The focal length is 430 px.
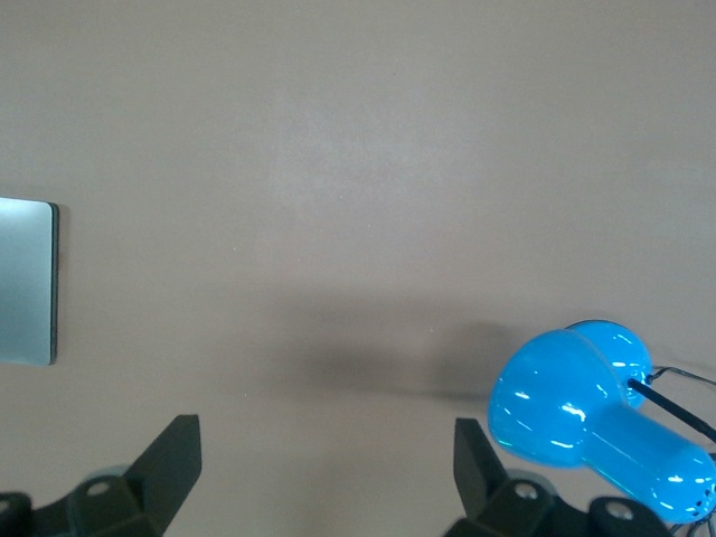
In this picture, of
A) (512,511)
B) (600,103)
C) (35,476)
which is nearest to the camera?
(512,511)

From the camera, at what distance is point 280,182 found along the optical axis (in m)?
0.533

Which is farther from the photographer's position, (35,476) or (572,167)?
(35,476)

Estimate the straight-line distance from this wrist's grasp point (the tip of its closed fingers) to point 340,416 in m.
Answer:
0.426

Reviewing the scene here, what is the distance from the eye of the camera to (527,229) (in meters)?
0.535

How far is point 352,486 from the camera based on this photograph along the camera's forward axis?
580 millimetres

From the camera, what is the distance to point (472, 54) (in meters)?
0.511

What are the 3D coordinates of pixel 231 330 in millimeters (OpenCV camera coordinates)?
(-167, 78, 556)

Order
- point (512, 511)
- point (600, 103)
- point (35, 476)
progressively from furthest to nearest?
1. point (35, 476)
2. point (600, 103)
3. point (512, 511)

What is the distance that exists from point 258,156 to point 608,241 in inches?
17.51

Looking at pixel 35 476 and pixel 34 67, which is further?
pixel 35 476

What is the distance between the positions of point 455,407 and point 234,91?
486 millimetres

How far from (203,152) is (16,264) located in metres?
0.278

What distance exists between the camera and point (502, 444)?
349 mm

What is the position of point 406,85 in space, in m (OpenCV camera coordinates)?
(0.055, -0.221, 0.517)

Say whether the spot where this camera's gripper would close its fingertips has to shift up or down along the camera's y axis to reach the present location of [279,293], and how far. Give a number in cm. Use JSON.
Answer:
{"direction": "up", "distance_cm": 3.0}

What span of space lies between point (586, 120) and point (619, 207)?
0.114 m

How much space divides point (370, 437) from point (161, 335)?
30.5cm

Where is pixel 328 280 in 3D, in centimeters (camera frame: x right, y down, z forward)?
(-4.1, 1.3, 54.7)

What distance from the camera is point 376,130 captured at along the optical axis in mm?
524

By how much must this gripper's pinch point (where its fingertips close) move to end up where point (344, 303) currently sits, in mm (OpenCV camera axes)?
(-10, -17, 386)

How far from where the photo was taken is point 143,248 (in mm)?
546

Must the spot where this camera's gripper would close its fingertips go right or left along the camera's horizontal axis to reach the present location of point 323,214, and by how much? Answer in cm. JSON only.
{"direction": "left", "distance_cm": 3.5}

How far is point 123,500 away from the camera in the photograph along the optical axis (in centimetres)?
10.1

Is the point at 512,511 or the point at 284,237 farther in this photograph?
the point at 284,237

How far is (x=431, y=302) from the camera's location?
1.798 ft

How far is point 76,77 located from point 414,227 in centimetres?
45.1
